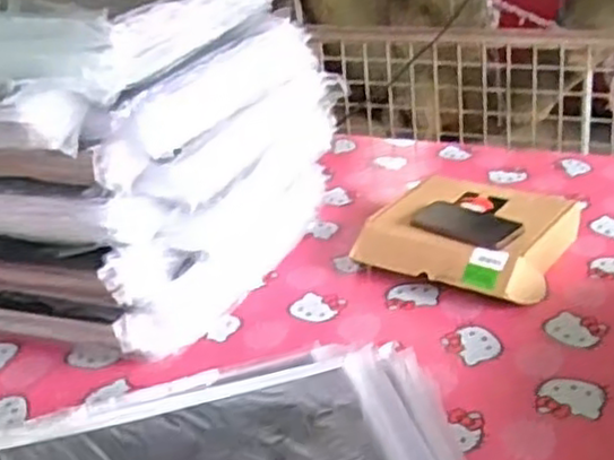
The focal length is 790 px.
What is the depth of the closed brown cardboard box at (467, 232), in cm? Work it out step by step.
Edges: (377, 210), (560, 256)
Physical size ≈ 29.6 cm
Apparent size = √((560 - 377)² + (256 - 210)²) = 189 px
Distance = focal length · physical size / apparent size = 790 · 29.6 / 189 = 123.7 cm
